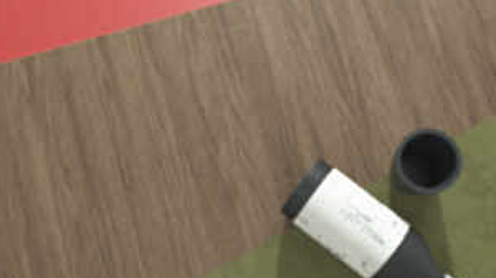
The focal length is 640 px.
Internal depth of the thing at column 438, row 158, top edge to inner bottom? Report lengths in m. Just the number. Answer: 0.060
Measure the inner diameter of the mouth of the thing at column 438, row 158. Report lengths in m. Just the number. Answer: 0.047
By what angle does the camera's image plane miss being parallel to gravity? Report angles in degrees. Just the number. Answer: 77
